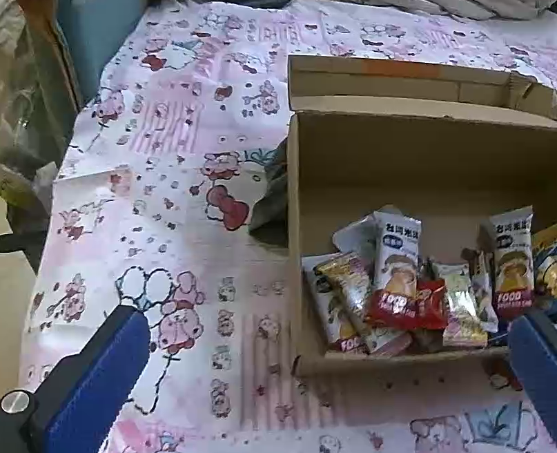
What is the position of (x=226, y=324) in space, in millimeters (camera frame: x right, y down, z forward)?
(-44, 82, 348)

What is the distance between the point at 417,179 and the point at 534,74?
1.661 ft

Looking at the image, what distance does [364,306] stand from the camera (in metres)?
0.319

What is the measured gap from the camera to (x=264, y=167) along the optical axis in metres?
0.475

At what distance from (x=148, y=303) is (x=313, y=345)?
5.73 inches

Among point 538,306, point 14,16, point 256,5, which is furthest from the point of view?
point 256,5

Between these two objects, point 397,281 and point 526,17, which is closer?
point 397,281

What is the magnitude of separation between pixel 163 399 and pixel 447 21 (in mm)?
941

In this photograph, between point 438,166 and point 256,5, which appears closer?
point 438,166

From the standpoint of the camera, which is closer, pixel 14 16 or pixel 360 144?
pixel 360 144

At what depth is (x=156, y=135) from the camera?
518mm

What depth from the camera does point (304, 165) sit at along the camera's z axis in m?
0.368

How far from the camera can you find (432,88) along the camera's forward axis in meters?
0.474

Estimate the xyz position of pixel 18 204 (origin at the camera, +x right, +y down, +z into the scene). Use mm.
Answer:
(-494, -31, 698)

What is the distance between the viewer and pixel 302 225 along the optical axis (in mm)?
385

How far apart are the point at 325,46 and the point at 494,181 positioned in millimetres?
451

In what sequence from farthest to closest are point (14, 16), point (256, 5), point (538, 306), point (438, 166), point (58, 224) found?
point (256, 5)
point (14, 16)
point (58, 224)
point (438, 166)
point (538, 306)

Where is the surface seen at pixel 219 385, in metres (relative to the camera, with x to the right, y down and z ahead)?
(-0.046, 0.121, 0.307)

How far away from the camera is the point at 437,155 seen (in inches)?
13.99

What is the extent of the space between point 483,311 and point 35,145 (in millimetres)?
688

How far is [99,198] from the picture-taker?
0.447m

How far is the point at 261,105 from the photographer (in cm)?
55.9

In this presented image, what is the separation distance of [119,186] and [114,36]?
32.1 cm
